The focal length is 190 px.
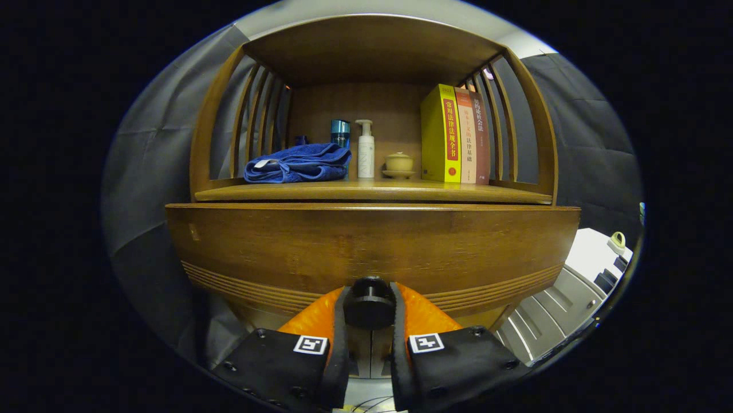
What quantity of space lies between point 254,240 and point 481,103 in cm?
55.3

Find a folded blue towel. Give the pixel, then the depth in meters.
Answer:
(298,164), 0.285 meters

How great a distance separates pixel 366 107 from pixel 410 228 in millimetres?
533

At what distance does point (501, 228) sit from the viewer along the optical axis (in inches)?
5.98

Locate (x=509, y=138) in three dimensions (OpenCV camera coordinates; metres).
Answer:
(0.284, -0.177, 0.275)

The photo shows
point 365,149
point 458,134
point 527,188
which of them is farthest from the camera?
point 365,149

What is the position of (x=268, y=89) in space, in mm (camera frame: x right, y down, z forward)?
(-276, -385, 334)

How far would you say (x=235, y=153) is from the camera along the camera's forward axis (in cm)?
29.2

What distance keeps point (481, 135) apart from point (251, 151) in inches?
21.10

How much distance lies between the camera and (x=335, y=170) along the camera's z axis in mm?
345

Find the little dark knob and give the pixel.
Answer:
(369, 303)

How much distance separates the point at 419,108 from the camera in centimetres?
50.2

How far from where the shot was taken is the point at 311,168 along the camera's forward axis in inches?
11.58

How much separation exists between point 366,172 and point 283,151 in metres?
0.241

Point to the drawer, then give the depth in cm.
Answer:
[373, 246], 16.0 cm

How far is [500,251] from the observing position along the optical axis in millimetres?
157

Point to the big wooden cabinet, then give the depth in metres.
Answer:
(373, 115), 0.512 metres

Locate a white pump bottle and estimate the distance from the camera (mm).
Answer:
(365,150), 493 mm

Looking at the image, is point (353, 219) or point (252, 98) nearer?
point (353, 219)

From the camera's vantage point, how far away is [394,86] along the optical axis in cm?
48.5

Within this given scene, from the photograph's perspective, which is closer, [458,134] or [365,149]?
[458,134]

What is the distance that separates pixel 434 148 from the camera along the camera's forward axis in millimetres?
424

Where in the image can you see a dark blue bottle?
(339, 133)
